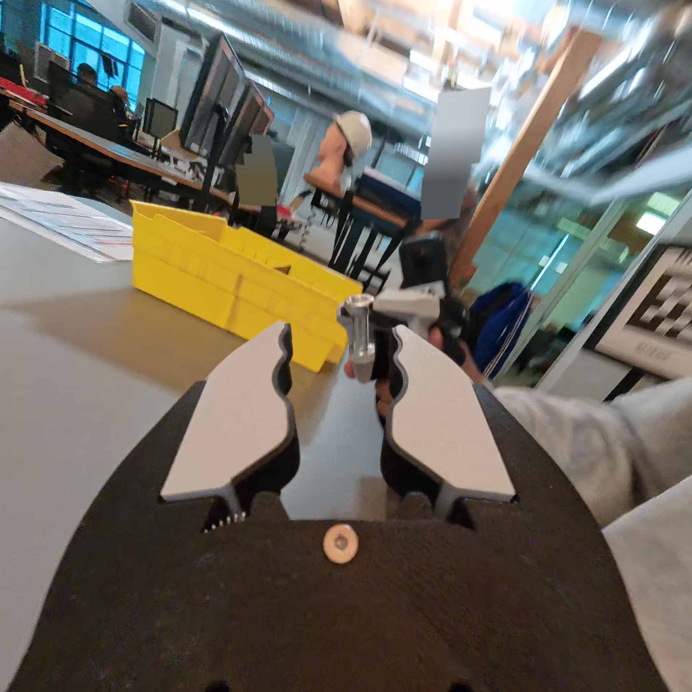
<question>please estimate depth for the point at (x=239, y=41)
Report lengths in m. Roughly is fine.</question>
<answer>4.33 m</answer>
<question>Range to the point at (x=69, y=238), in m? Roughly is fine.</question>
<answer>0.42 m</answer>
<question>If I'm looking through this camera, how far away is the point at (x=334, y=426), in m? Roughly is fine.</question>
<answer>0.30 m</answer>
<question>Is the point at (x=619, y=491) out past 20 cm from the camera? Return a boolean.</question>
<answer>true</answer>
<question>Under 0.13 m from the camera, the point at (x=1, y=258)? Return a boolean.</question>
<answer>false</answer>
